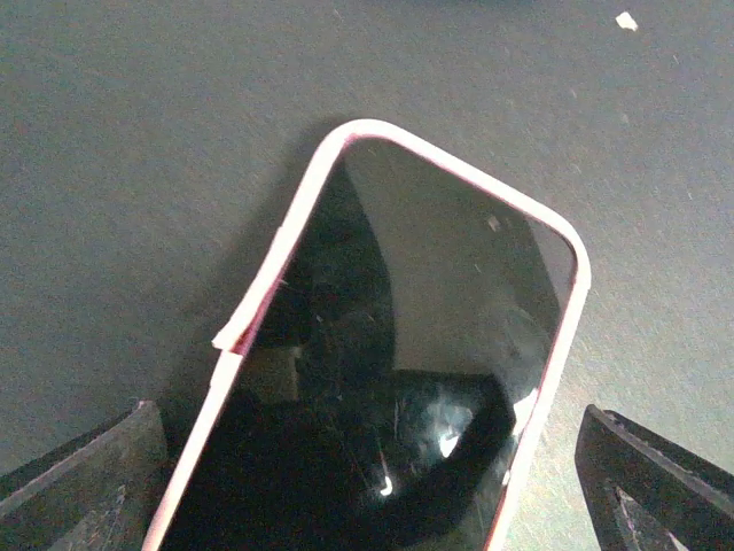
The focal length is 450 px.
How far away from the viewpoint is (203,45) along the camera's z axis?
104 mm

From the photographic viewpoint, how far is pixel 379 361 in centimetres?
10.4

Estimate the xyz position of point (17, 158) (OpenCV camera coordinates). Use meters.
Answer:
(-0.073, -0.025, 0.093)

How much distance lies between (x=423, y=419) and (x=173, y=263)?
67 mm

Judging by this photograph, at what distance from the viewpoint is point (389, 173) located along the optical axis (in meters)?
0.11

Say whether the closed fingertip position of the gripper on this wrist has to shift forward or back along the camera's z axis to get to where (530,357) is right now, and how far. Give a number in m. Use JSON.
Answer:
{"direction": "forward", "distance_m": 0.018}

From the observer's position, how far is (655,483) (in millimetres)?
70

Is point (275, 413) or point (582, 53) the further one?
point (582, 53)

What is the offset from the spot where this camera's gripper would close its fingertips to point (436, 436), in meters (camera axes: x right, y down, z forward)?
(0.015, 0.004, 0.010)

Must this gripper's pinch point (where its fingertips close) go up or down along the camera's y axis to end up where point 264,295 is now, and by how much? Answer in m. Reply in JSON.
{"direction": "up", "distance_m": 0.030}

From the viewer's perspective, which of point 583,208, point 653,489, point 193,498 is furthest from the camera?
point 583,208

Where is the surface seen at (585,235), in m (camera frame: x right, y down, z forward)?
(0.064, -0.013, 0.132)

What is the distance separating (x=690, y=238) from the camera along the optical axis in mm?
143

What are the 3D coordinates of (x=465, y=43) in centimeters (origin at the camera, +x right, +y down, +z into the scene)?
(2.7, -6.5, 12.3)

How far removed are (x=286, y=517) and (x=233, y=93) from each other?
96 mm

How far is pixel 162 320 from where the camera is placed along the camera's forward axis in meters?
0.10

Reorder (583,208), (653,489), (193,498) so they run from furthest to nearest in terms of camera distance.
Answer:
(583,208)
(193,498)
(653,489)

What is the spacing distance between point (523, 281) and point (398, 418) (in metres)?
0.05

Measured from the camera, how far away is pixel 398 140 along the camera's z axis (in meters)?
0.11

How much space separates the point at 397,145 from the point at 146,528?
9.8cm

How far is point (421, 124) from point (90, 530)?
112 mm

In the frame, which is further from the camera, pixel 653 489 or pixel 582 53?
pixel 582 53

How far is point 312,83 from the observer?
111 millimetres

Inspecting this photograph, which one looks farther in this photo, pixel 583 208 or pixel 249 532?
pixel 583 208

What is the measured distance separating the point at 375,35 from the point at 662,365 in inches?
5.05

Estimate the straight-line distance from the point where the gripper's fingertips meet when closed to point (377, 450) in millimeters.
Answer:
8

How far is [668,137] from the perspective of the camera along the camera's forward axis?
0.14 meters
